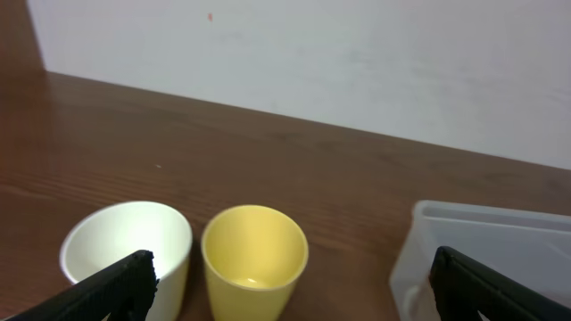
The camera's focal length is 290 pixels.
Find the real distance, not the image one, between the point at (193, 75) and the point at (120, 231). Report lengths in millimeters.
about 434 millimeters
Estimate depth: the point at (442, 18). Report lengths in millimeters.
about 487 millimeters
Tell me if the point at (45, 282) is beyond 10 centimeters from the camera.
yes
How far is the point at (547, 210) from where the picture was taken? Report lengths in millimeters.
about 479 millimeters
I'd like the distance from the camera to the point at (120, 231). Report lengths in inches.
about 8.7 inches
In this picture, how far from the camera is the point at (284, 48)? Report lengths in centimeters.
about 53.7 centimeters
